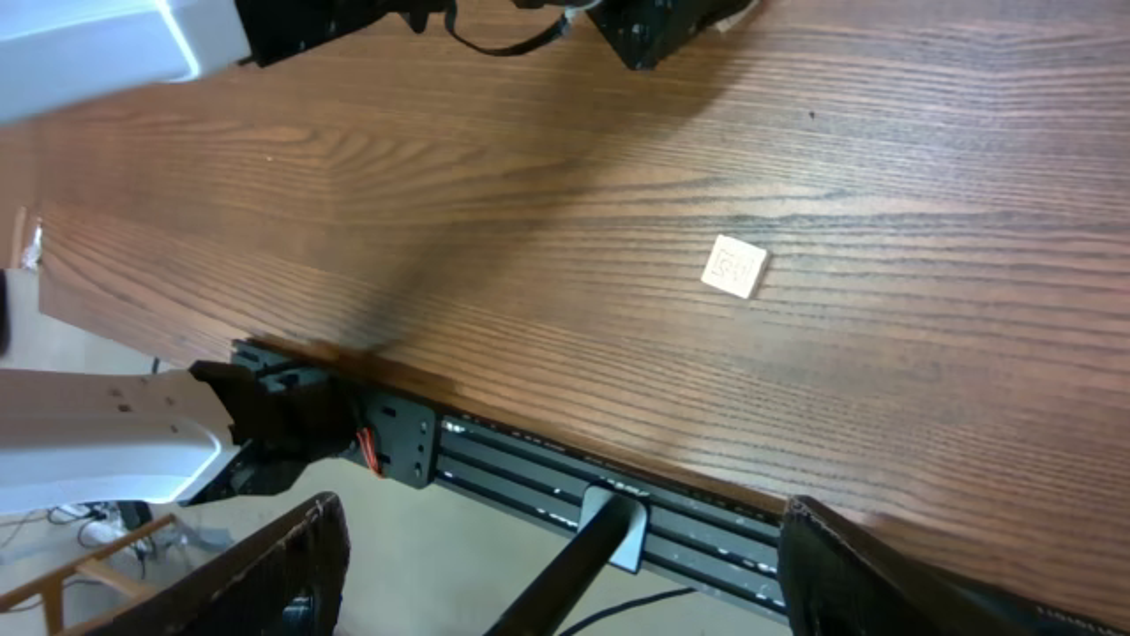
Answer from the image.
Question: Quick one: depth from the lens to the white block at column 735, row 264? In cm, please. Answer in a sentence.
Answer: The white block at column 735, row 264 lies at roughly 33.9 cm from the camera.

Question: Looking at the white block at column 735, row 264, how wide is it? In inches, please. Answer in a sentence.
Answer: The true width of the white block at column 735, row 264 is 1.2 in.

